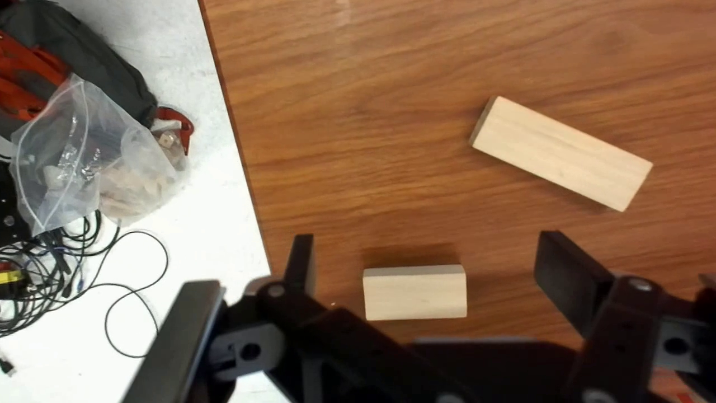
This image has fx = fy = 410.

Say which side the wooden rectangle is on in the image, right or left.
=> right
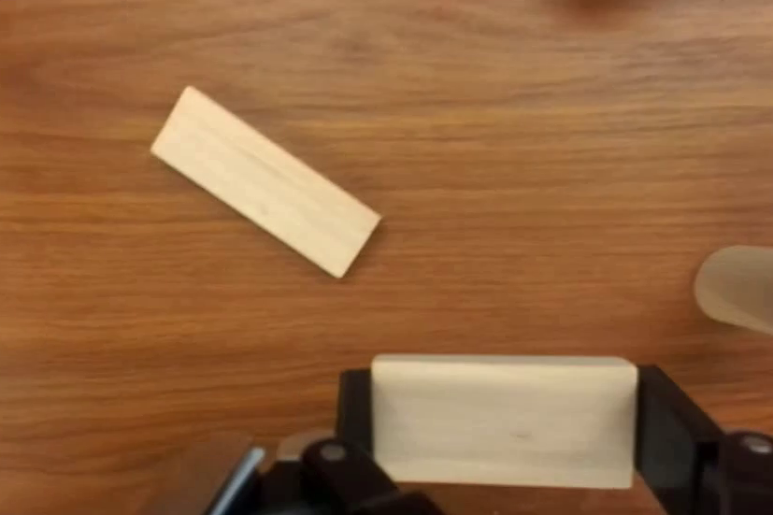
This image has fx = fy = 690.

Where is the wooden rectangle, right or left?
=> left
